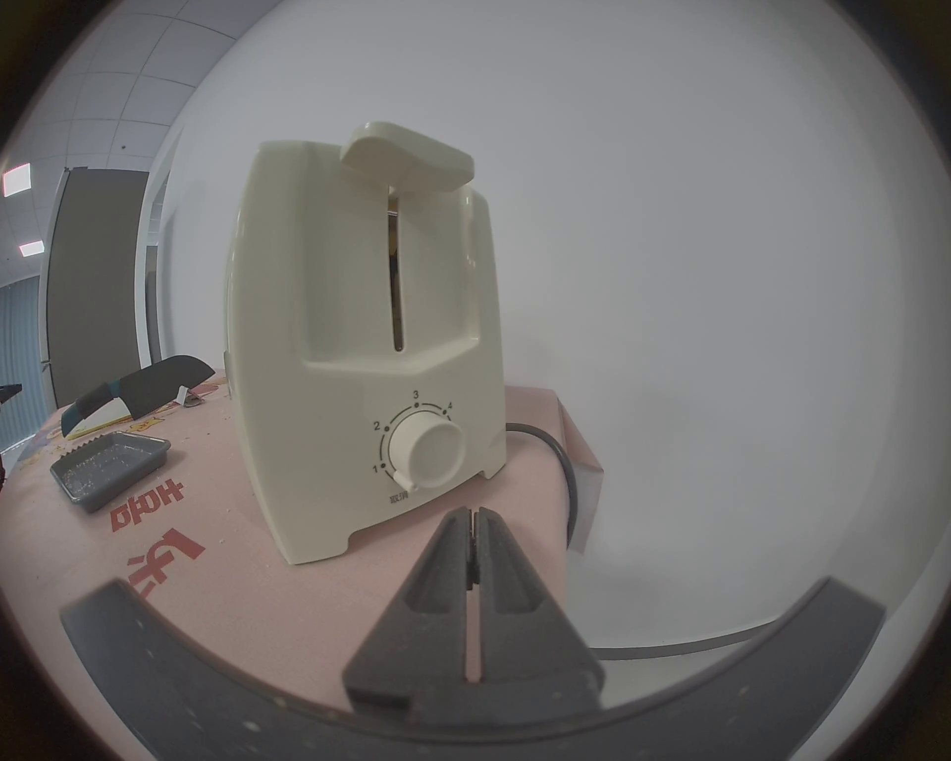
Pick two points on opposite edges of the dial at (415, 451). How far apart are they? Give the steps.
True size ≈ 3.1 cm
Endpoints: (388, 457), (464, 441)
Size in the image = √((464 - 388)² + (457 - 441)²) = 78 px
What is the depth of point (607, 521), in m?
0.354
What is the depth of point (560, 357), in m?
0.325
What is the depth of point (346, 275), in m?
0.083
